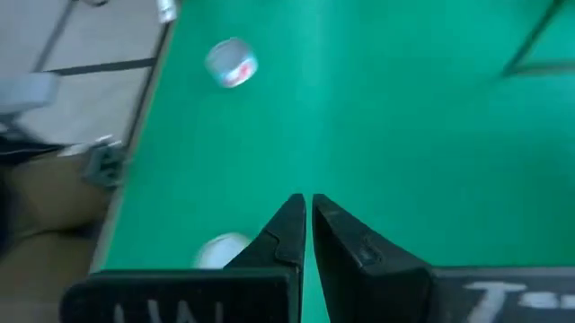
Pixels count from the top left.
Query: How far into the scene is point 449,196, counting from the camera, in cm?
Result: 31.5 centimeters
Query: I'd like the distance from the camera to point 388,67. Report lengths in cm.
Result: 40.9 centimeters
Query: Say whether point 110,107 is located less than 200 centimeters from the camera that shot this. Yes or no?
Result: Yes
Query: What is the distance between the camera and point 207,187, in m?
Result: 0.381 meters
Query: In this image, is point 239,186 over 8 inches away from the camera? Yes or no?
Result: Yes
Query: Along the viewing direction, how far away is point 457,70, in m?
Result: 0.385 meters
